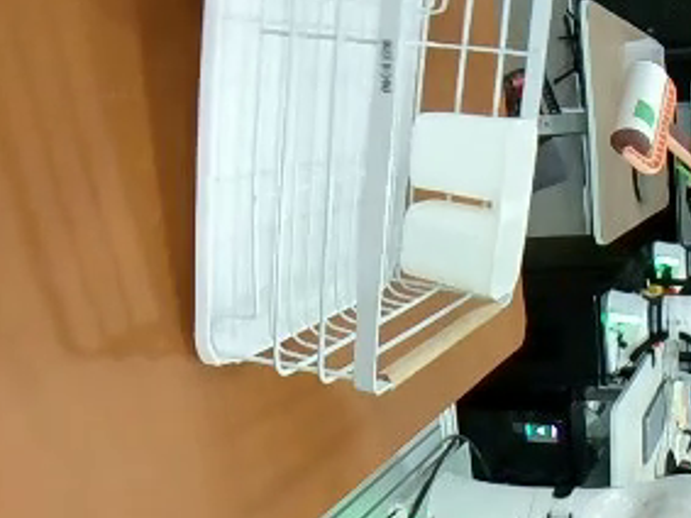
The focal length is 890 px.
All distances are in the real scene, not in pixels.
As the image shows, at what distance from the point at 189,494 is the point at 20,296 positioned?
19.9cm

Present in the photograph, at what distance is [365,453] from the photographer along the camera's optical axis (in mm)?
836

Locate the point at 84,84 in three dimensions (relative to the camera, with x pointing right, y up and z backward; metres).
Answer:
(-0.163, 0.111, -0.533)

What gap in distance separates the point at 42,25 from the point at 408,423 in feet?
1.929

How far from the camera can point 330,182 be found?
2.558 feet

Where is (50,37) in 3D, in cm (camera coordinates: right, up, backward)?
(-17.9, 13.6, -50.8)

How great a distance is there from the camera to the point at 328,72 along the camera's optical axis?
0.771 metres

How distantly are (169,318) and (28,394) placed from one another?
137mm

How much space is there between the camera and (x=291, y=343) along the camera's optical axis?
2.395ft

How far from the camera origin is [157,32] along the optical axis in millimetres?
597

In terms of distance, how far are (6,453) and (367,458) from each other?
446 millimetres

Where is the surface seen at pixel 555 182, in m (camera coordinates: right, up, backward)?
(0.637, 0.244, -2.658)

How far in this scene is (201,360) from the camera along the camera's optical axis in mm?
623

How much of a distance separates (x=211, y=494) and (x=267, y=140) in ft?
0.905

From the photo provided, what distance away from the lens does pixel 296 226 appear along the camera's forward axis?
0.733 metres

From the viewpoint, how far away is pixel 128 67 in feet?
1.876

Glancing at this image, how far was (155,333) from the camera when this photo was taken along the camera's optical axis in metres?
0.582

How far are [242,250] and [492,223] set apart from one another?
0.250 meters
